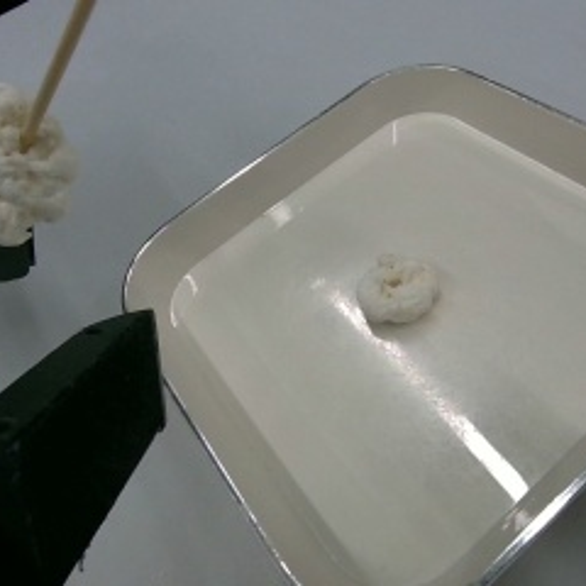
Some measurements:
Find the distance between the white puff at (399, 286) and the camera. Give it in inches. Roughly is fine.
The depth is 6 in.

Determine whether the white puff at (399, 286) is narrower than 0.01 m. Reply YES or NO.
NO

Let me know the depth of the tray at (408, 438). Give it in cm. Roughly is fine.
14 cm.

